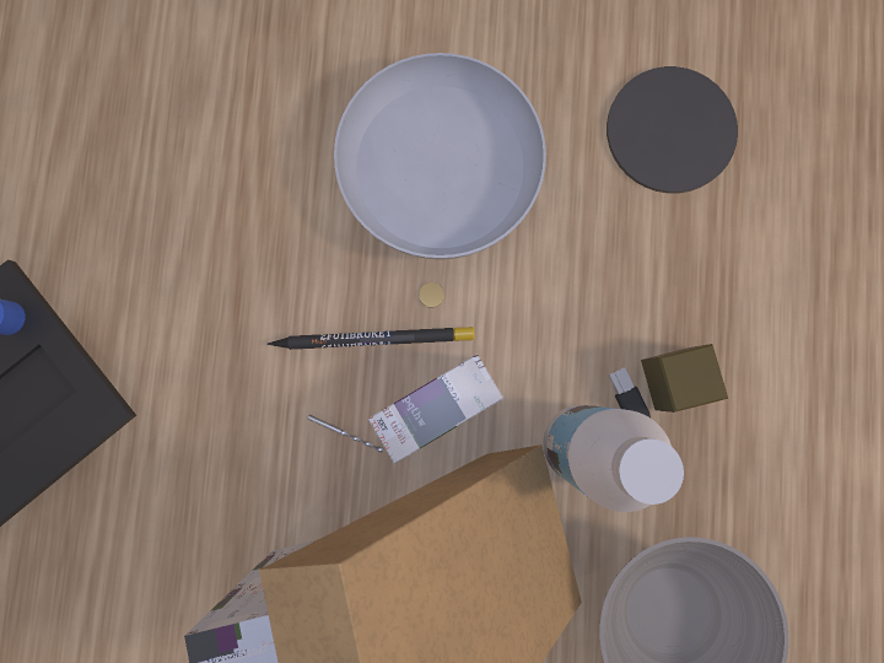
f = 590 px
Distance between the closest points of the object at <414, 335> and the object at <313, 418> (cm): 4.6 cm
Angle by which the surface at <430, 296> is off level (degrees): 0 degrees
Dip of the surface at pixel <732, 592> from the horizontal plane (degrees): 51 degrees
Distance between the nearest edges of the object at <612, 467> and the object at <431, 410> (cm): 4.0 cm
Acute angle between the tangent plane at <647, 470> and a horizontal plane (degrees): 0 degrees
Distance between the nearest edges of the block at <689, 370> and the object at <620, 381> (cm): 0.6 cm
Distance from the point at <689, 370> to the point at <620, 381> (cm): 4.5 cm
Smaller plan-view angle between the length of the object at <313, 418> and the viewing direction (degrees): 67 degrees
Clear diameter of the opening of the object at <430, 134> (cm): 14.1 cm
